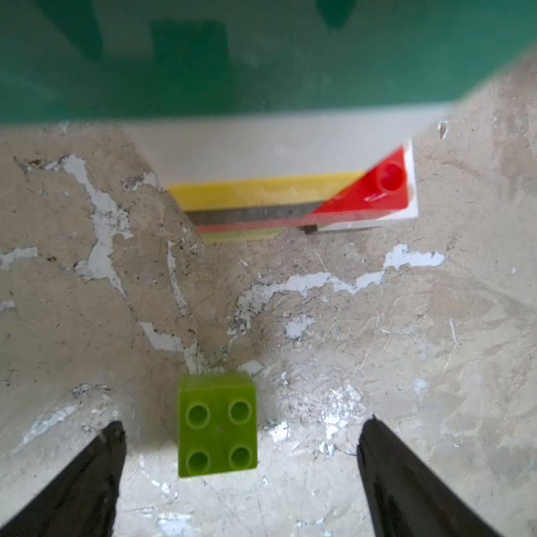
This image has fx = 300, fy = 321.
Question: Determine how far the end effector tips are from the lime-green square plastic brick @ (217, 431). Report lengths in cm. A rough figure will do.
Answer: 3 centimeters

